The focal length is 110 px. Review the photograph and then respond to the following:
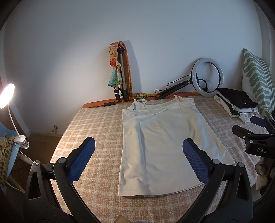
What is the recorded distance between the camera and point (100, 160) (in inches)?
11.54

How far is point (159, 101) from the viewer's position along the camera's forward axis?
1.873ft

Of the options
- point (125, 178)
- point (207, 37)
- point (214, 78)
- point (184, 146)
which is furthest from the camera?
point (214, 78)

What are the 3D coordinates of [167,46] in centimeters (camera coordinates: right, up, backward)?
(17.9, 34.3, -49.8)

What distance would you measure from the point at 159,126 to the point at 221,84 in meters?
0.55

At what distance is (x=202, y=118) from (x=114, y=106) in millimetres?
455

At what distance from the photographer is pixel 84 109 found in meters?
0.60

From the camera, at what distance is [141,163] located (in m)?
0.26

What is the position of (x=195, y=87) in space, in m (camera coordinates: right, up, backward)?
(0.369, 0.122, -0.566)

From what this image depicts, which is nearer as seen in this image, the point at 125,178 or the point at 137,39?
the point at 125,178

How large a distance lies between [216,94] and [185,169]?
0.52 meters

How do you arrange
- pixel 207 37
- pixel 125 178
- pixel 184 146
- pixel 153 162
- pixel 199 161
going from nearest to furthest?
1. pixel 199 161
2. pixel 184 146
3. pixel 125 178
4. pixel 153 162
5. pixel 207 37

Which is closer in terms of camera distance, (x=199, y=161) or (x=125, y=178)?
(x=199, y=161)

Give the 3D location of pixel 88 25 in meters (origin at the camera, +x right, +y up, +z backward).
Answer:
(-0.273, 0.476, -0.415)

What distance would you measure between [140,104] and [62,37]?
681 mm

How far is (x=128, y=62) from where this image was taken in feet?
1.69

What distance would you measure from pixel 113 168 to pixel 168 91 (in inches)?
19.46

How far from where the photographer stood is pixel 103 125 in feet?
1.47

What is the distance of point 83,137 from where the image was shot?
39.4 centimetres

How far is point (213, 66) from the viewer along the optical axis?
20.75 inches

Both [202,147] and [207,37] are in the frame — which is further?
[207,37]

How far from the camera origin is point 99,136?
0.39 meters

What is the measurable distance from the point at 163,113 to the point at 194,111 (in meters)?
0.16
